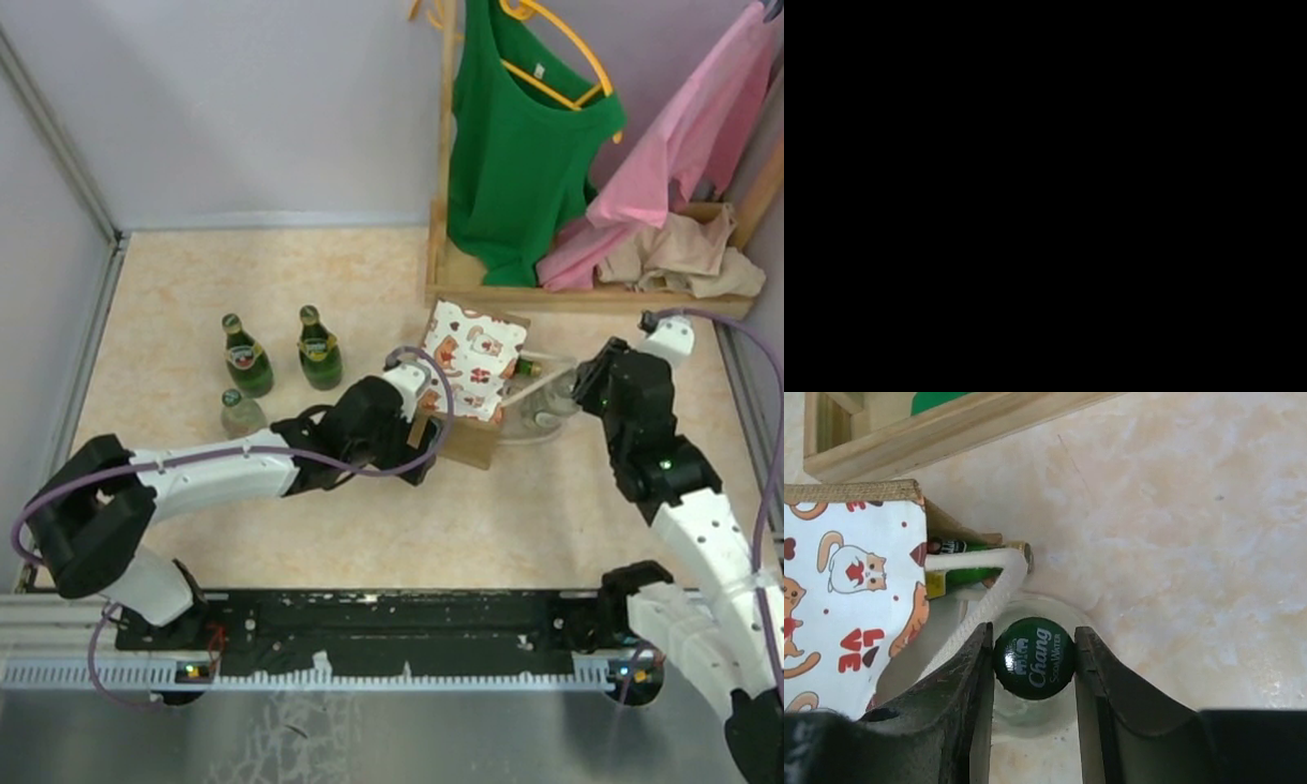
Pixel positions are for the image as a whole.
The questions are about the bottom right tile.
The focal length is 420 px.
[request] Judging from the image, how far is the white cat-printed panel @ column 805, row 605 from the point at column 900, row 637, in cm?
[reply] 7.7 cm.
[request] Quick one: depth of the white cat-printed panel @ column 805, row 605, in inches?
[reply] 11.2 in.
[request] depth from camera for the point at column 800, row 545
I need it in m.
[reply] 0.286 m.
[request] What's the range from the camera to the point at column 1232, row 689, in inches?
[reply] 11.3 in.
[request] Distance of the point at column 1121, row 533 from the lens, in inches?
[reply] 13.3 in.
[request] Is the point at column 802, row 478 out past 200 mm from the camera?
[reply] Yes.
